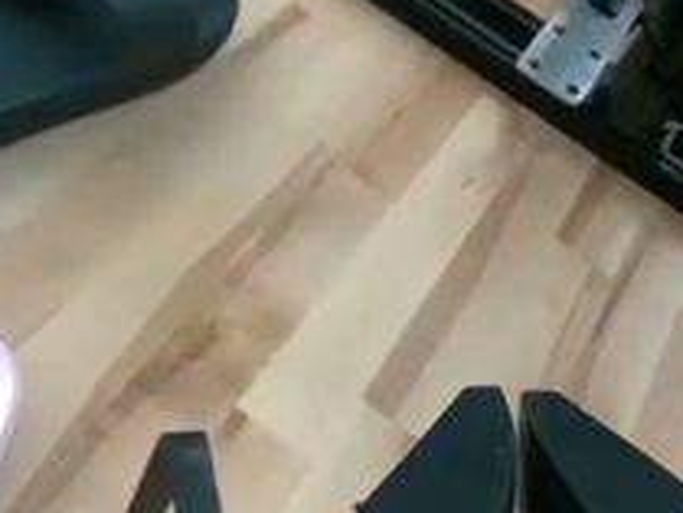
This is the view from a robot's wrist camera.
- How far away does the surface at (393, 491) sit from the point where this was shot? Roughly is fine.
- The distance between the lens and the surface at (393, 491) is 8 centimetres.
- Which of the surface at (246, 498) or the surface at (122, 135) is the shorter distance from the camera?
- In the depth comparison of the surface at (246, 498) and the surface at (122, 135), the closer one is the surface at (246, 498).
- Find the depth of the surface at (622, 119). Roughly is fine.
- The surface at (622, 119) has a depth from the camera of 69 centimetres.
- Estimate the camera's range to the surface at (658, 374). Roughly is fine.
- The z-distance from the camera to the surface at (658, 374) is 60 centimetres.
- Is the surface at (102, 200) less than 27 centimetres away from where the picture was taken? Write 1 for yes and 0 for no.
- 0
